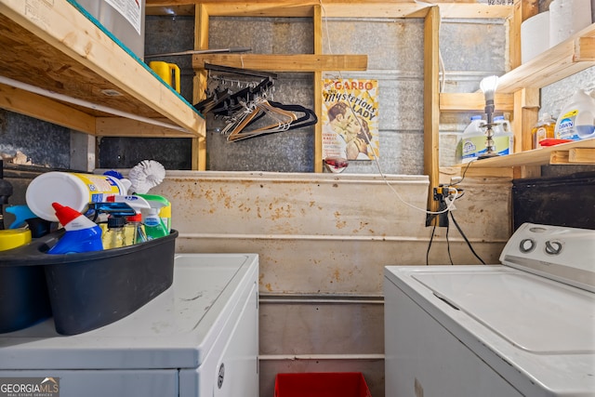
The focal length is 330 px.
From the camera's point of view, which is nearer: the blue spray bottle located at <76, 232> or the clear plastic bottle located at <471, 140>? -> The blue spray bottle
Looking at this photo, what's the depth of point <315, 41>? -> 1.45 m
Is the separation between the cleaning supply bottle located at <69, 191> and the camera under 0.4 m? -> Nope
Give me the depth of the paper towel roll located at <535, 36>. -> 1.31 m
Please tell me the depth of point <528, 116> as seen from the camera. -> 1.43 m
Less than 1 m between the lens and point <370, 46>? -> Nope
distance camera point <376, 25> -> 1.51 m
